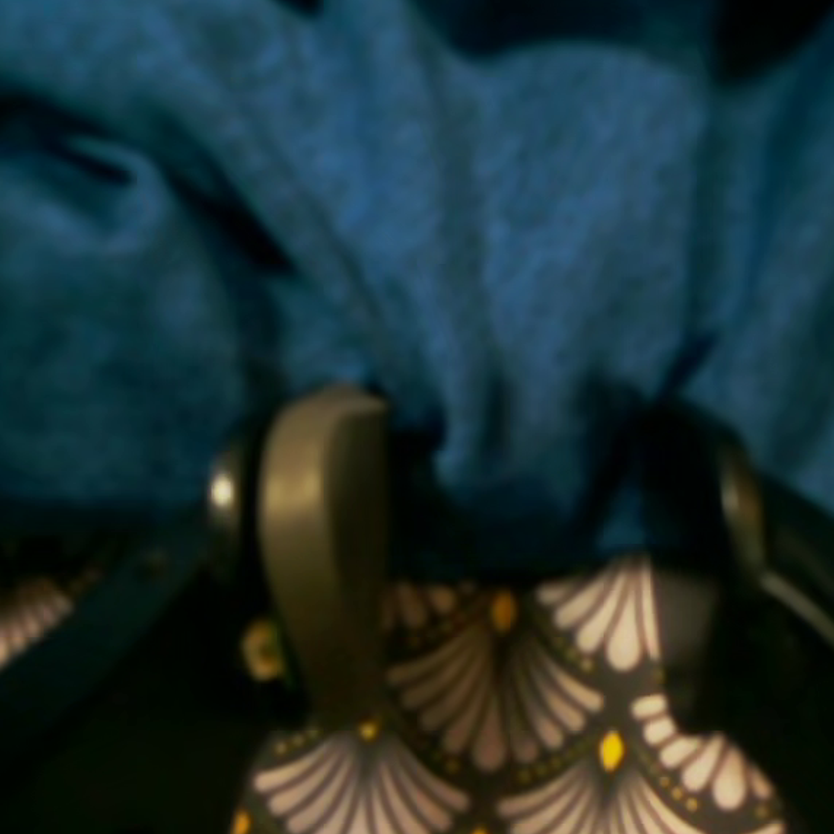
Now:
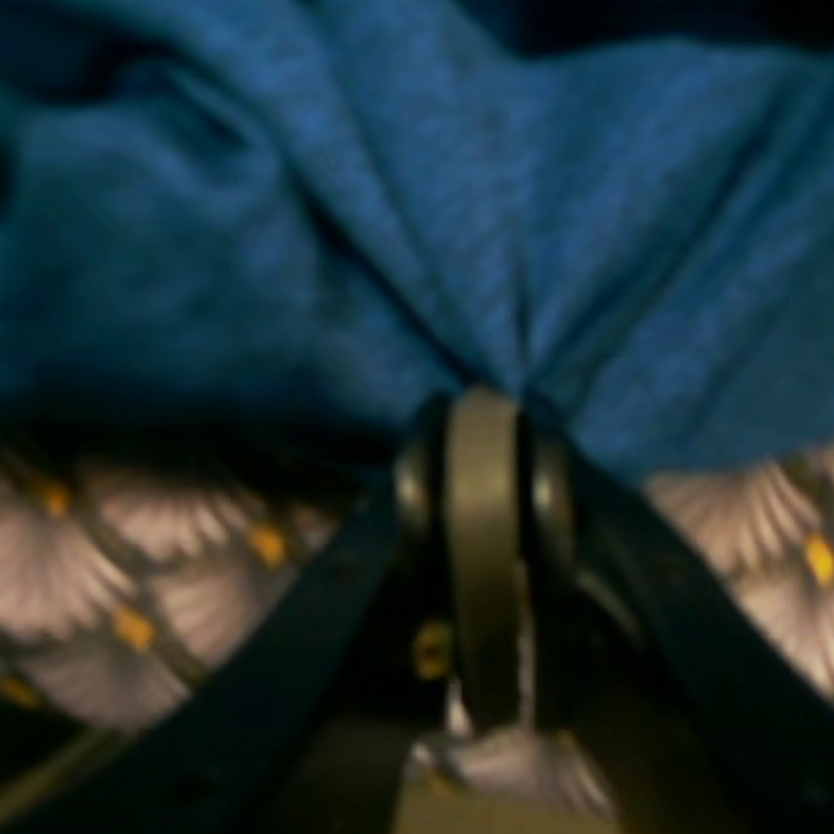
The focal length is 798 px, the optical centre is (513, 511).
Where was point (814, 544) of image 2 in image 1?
out of view
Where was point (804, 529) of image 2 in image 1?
out of view
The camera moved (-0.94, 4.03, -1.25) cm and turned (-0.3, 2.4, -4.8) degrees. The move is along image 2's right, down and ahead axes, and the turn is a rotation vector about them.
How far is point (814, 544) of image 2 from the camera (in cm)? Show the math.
In image 1: out of view, so can't triangulate
Depth by eye ≈ 14.1 cm
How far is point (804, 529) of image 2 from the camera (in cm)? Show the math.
In image 1: out of view, so can't triangulate
Depth by eye ≈ 14.1 cm
